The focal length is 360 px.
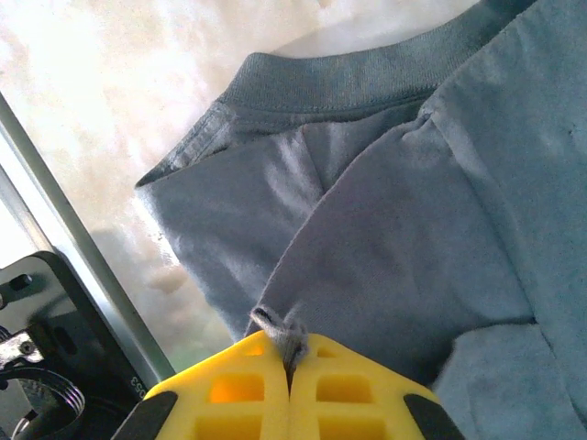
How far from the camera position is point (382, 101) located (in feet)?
0.536

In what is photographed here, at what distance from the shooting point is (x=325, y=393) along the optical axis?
0.235ft

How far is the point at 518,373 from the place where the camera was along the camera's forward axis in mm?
172

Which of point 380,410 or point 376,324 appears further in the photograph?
point 376,324

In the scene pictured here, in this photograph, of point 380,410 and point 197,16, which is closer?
point 380,410

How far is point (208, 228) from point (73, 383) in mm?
107

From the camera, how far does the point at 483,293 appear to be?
0.545 ft

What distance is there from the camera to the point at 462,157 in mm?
155

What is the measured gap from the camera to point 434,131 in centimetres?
15.5

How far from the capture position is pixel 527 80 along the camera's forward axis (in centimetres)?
15.2

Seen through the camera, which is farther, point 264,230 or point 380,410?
point 264,230

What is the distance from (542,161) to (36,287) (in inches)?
9.53

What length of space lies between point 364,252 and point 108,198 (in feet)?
0.406

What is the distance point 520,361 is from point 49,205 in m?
0.238

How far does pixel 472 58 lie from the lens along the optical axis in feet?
0.496

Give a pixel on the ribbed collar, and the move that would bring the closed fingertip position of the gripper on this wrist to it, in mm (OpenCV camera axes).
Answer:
(367, 87), offset (36, -96, 70)

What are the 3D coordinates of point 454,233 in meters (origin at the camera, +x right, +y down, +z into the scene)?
(0.075, 0.005, 0.162)

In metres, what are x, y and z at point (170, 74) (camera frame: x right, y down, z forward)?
(-0.054, -0.068, 0.165)
